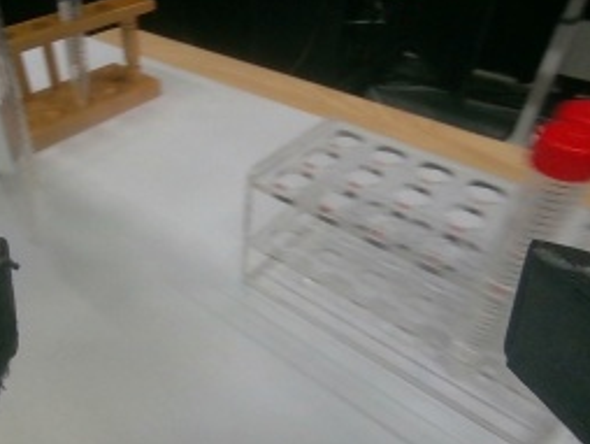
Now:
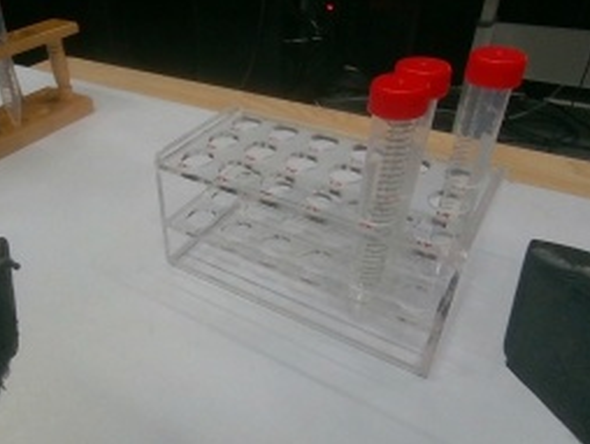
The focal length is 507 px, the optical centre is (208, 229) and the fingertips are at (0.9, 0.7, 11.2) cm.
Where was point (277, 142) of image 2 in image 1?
[382, 168]
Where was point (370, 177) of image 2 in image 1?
[505, 231]
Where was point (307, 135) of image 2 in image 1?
[416, 162]
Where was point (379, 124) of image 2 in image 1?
[536, 178]
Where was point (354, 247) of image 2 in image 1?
[463, 297]
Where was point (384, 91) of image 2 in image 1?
[556, 146]
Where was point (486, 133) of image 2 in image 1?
out of view
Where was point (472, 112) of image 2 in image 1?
out of view
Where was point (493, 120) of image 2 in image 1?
out of view
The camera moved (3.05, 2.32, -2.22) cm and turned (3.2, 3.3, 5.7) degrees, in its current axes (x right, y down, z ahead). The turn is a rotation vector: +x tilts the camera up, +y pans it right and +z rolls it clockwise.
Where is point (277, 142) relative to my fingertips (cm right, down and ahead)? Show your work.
Same point in image 1: (382, 168)
Lens distortion: small
With the camera's turn undone = (382, 168) rotated by (-3.2, -3.3, -5.7) degrees = (344, 182)
Shift in x = 344 - 277 = 67 px
Pixels from centre = 344 - 208 = 136 px
Depth = (focal length × move right - pixels from centre × move ahead) / shift = (507 × 3.05 - 136 × (-2.22)) / 67 = (1546.35 - (-301.92)) / 67 = 1848.27 / 67 = 27.6 cm
Right of the camera = (x - centre x) × depth / focal length = (277 - 208) × 27.6 / 507 = 3.8 cm
Down from the camera = (y - centre y) × depth / focal length = (142 - 229) × 27.6 / 507 = -4.7 cm
From the fingertips = (right, down, depth) - fingertips = (3.8, -4.7, 27.6) - (0.9, 0.7, 11.2) = (2.9, -5.4, 16.4) cm
Would closing now pinch that exact spot? no
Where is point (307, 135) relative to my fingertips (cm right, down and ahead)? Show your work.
Same point in image 1: (416, 162)
Lens distortion: small
With the camera's turn undone = (416, 162) rotated by (-3.2, -3.3, -5.7) degrees = (375, 173)
Shift in x = 375 - 307 = 68 px
Pixels from centre = 375 - 208 = 167 px
Depth = (focal length × move right - pixels from centre × move ahead) / shift = (507 × 3.05 - 167 × (-2.22)) / 68 = (1546.35 - (-370.74)) / 68 = 1917.09 / 68 = 28.2 cm
Right of the camera = (x - centre x) × depth / focal length = (307 - 208) × 28.2 / 507 = 5.5 cm
Down from the camera = (y - centre y) × depth / focal length = (135 - 229) × 28.2 / 507 = -5.2 cm
From the fingertips = (right, down, depth) - fingertips = (5.5, -5.2, 28.2) - (0.9, 0.7, 11.2) = (4.6, -5.9, 17.0) cm
Would closing now pinch that exact spot? no
